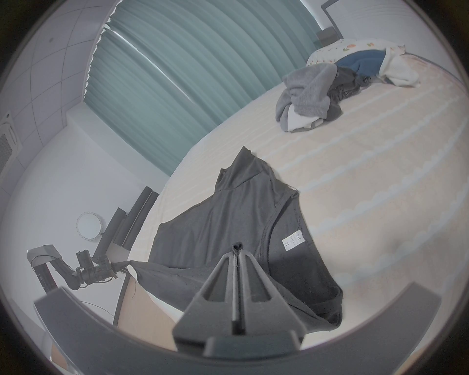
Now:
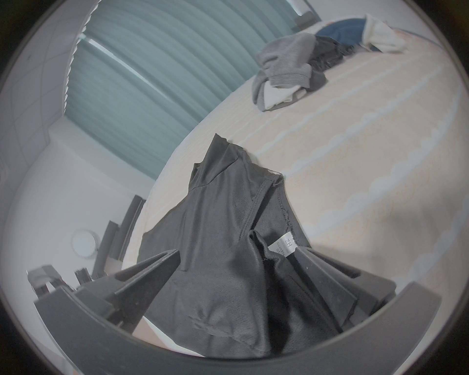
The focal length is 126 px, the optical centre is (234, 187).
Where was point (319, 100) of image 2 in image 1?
[332, 132]
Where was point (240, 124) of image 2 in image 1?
[263, 139]
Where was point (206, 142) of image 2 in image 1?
[229, 148]
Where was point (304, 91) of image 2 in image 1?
[321, 120]
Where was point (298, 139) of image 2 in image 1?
[312, 164]
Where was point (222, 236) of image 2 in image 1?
[248, 230]
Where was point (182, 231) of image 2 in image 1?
[209, 225]
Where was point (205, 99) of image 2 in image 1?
[225, 103]
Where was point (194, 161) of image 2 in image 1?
[219, 165]
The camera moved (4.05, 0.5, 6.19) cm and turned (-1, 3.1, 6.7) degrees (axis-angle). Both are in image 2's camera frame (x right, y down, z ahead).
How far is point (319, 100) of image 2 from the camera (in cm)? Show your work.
In image 1: (332, 132)
Lens distortion: too large to triangulate
Estimated depth ≈ 17.5 cm
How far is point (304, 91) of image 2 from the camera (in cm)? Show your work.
In image 1: (321, 120)
Lens distortion: too large to triangulate
Estimated depth ≈ 20.3 cm
